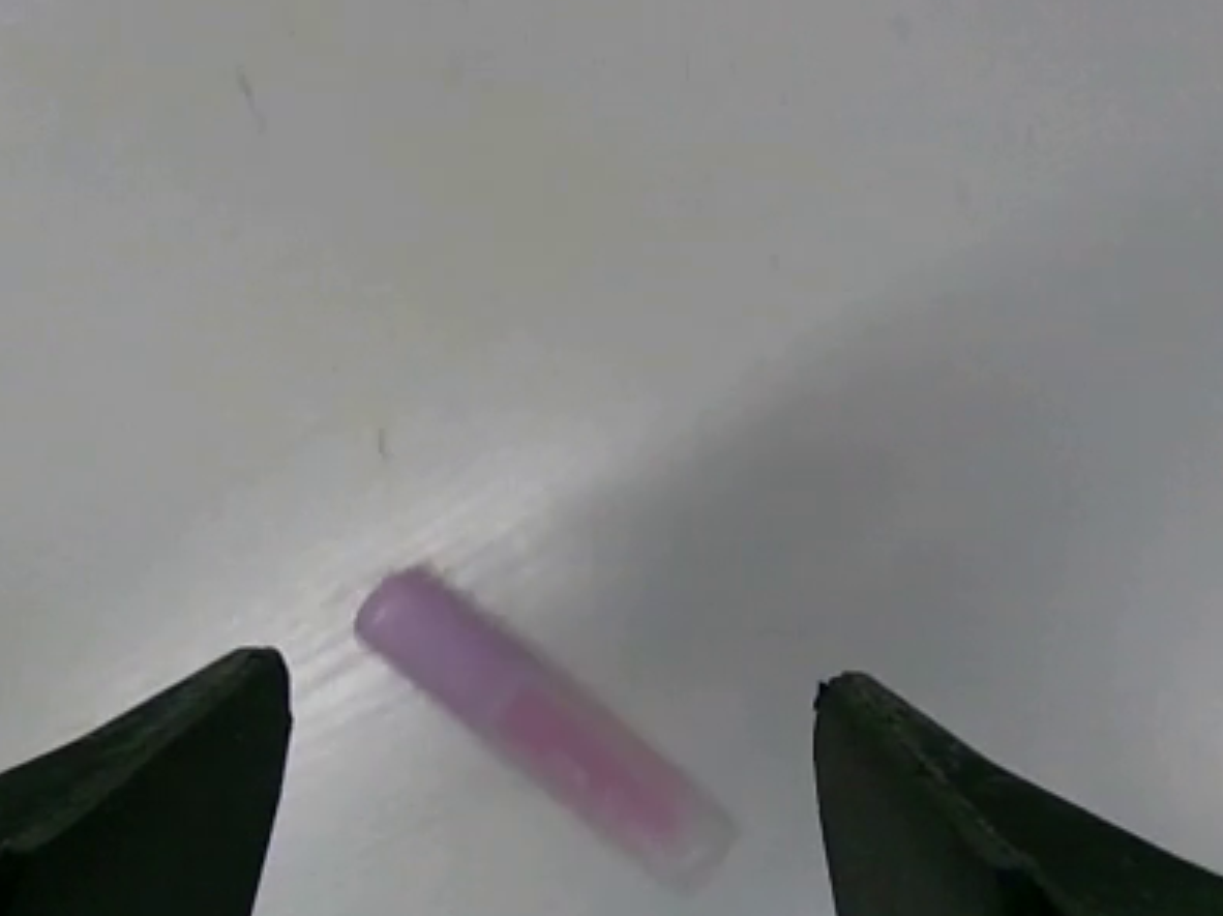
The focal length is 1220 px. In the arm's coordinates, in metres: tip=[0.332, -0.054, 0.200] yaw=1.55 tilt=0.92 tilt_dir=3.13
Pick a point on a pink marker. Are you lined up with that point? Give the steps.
Pink marker: pixel (541, 718)
Spot straight below the gripper: (580, 638)
Error right in the picture ≈ -0.011 m
Error up in the picture ≈ -0.020 m
Picture right, in the arm's axes = (cos(yaw), sin(yaw)) = (cos(1.55), sin(1.55)) = (0.021, 1.000)
Picture up, in the arm's axes = (-sin(yaw), cos(yaw)) = (-1.000, 0.021)
Move = error right × picture right + error up × picture up = -0.011 × (0.021, 1.000) + (-0.020) × (-1.000, 0.021) = (0.020, -0.011) m
Goal = tip + move = (0.332, -0.054) + (0.020, -0.011) = (0.352, -0.065) m
Length of the move = √(0.020² + (-0.011)²) = 0.023 m
Lined up (within 0.02 m)? 0.023 ≥ 0.02, so no
